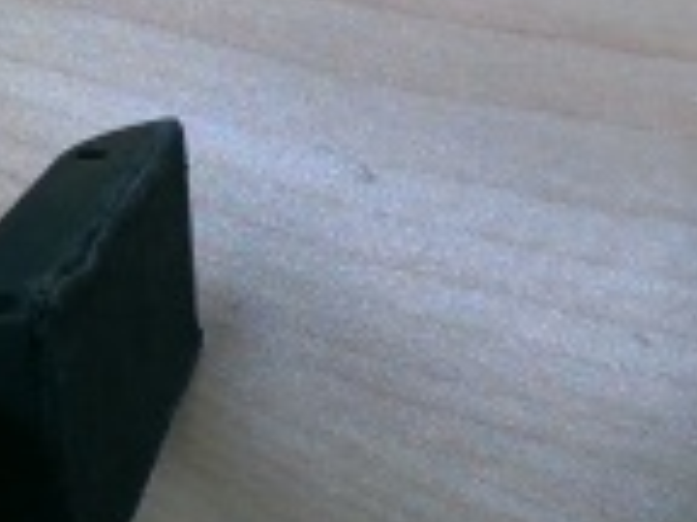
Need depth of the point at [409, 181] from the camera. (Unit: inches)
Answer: 4.5
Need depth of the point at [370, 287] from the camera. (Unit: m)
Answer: 0.109
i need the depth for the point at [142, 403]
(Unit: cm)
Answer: 8.0
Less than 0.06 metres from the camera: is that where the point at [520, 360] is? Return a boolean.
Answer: false
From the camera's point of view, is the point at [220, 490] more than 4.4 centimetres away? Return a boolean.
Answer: true
